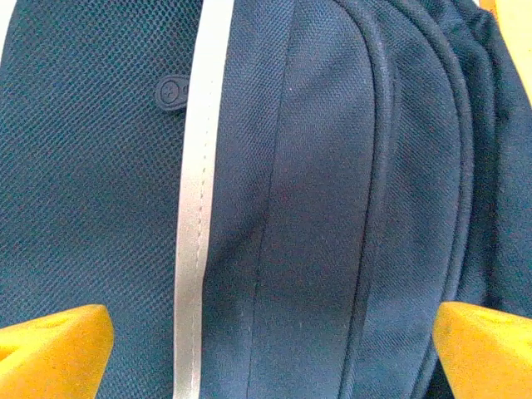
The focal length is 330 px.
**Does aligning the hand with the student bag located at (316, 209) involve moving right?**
Yep.

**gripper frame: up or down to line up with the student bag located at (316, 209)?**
It's up in the gripper's frame.

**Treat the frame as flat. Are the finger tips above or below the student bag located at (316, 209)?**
The finger tips appear below the student bag located at (316, 209) in the frame.

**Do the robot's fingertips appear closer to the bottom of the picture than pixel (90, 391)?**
Nope.

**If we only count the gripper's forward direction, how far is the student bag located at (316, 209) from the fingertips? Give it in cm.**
3.0cm or so.

